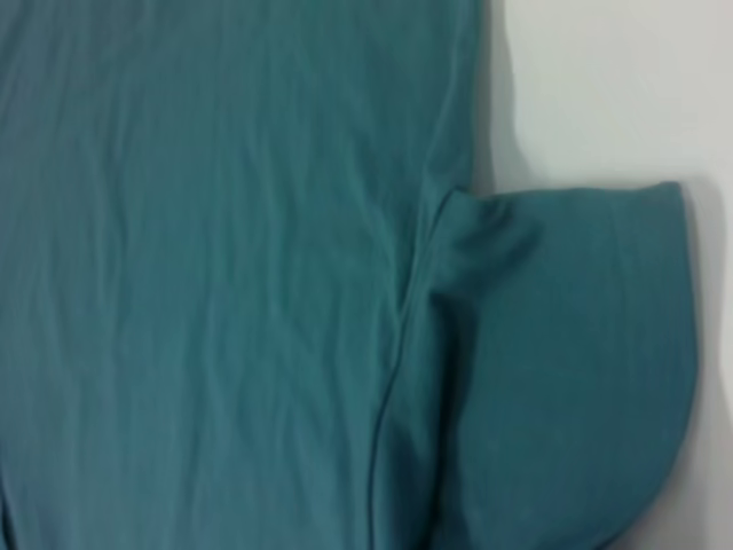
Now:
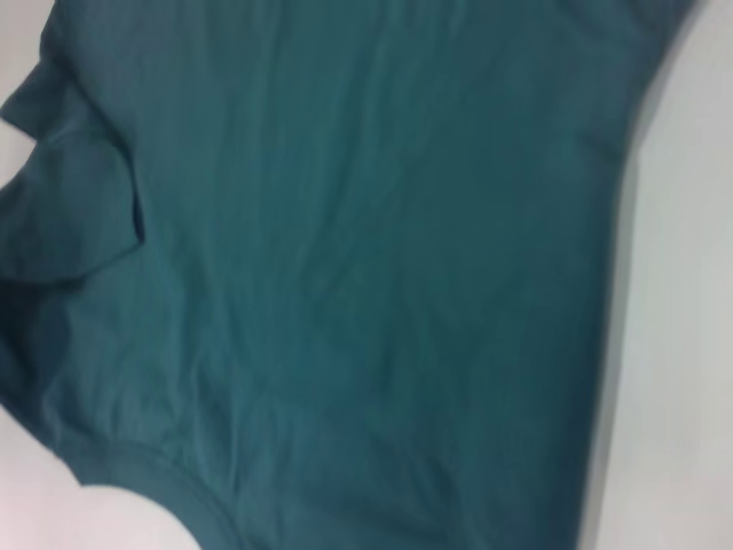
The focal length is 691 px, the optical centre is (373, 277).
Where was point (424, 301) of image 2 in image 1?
out of view
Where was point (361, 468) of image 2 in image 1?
out of view
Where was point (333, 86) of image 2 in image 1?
[175, 352]
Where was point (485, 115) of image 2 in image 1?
[313, 354]
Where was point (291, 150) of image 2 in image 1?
[145, 426]
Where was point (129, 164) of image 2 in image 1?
out of view
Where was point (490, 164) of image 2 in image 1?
[328, 404]
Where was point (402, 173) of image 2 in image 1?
[251, 429]
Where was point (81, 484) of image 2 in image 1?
out of view
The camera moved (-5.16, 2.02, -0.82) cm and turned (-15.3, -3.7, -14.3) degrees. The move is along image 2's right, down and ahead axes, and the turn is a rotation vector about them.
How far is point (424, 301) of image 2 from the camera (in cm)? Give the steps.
Same point in image 1: out of view, so can't triangulate
Depth by eye ≈ 30.1 cm
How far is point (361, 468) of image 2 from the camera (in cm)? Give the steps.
Same point in image 1: out of view, so can't triangulate
Depth by eye ≈ 30.8 cm
